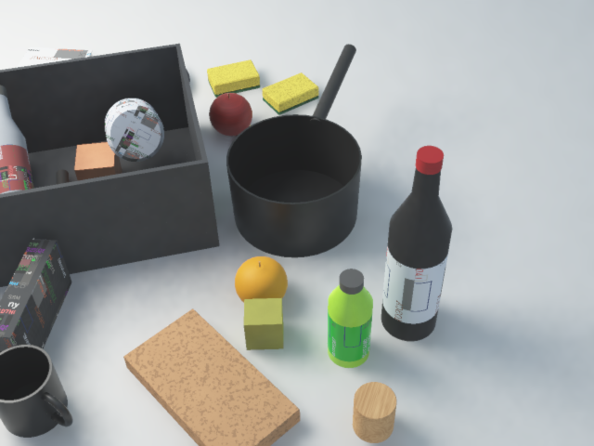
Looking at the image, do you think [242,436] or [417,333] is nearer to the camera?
[242,436]

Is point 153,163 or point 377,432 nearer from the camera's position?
point 377,432

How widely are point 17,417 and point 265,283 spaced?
0.35 meters

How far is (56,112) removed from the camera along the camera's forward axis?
1300 mm

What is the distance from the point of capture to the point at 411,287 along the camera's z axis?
97.9cm

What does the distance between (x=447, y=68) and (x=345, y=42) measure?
0.700 feet

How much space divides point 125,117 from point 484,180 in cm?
57.9

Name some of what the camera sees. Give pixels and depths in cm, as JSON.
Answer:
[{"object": "bottle", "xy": [349, 321], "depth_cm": 95.9}, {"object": "jar", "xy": [134, 130], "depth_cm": 118.0}]

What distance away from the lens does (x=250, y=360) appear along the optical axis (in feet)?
3.43

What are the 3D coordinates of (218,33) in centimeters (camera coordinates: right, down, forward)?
(-16.0, -38.5, 159.7)

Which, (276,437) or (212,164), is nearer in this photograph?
(276,437)

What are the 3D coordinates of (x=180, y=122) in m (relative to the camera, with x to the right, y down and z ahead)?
(-0.204, -0.177, 1.373)

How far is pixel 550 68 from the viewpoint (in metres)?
1.49

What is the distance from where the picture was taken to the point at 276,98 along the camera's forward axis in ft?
4.59

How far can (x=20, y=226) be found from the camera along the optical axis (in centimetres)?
106.9

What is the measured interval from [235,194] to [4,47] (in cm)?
73.4

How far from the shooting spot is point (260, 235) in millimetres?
1154

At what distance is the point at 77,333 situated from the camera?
1.08 metres
